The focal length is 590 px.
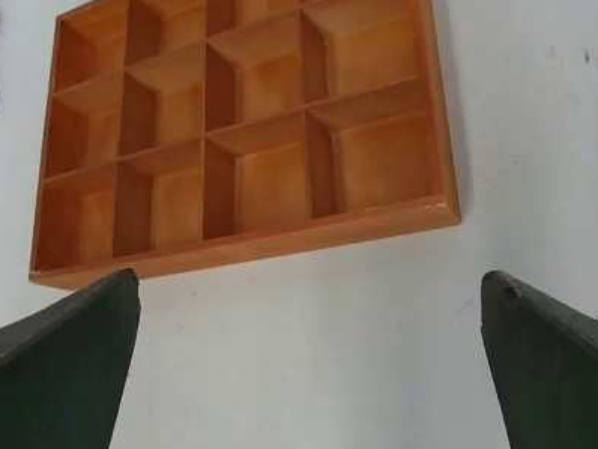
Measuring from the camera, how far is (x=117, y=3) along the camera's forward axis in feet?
1.774

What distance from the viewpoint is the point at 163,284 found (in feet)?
1.594

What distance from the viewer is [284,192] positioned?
450mm

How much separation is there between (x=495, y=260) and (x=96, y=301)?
298 mm

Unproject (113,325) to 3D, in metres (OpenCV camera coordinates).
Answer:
(-0.041, 0.022, 0.132)

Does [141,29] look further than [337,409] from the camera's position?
Yes

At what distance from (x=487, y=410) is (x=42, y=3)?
0.627 metres

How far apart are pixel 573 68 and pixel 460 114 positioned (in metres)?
0.078

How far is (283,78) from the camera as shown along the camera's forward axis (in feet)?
1.572

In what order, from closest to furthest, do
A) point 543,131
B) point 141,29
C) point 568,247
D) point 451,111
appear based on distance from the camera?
1. point 568,247
2. point 543,131
3. point 451,111
4. point 141,29

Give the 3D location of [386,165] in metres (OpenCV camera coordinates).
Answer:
(0.063, -0.042, 0.417)

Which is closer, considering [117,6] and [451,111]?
[451,111]

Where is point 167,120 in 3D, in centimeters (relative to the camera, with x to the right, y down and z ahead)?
(-11.6, -9.2, 52.3)

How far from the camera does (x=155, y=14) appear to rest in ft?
1.792

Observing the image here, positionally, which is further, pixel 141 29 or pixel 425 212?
pixel 141 29

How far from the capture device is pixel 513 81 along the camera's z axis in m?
0.395

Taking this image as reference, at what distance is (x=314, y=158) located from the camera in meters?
0.411

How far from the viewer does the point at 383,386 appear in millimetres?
382

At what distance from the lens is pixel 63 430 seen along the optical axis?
107mm

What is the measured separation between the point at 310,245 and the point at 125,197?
0.542 ft

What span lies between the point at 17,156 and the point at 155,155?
0.230 m

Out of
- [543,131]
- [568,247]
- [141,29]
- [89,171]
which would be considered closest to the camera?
[568,247]

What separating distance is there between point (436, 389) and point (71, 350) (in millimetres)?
298
